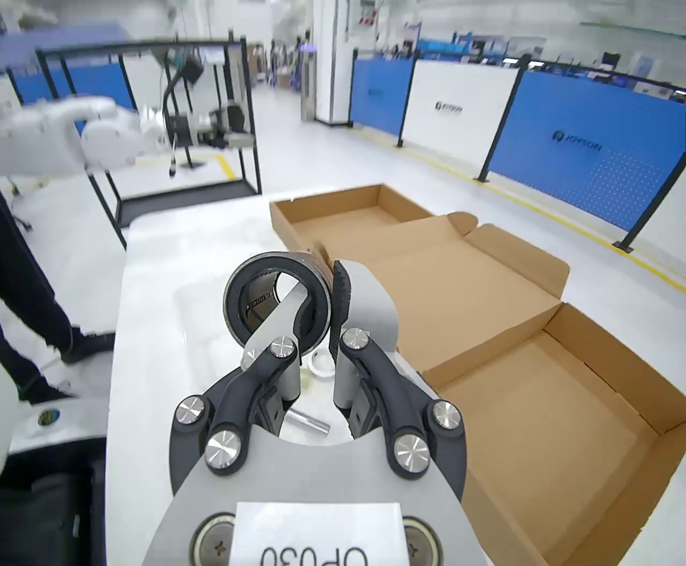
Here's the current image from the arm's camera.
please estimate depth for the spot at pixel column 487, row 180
8.9 feet.
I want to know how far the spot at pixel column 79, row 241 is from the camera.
5.9 feet.
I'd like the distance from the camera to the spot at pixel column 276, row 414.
0.3 feet.
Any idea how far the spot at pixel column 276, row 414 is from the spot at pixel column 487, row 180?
11.1 feet.
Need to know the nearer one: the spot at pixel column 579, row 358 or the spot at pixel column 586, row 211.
The spot at pixel column 579, row 358.
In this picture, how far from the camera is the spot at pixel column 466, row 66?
8.2 feet.
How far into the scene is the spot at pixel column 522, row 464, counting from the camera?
0.9 feet.
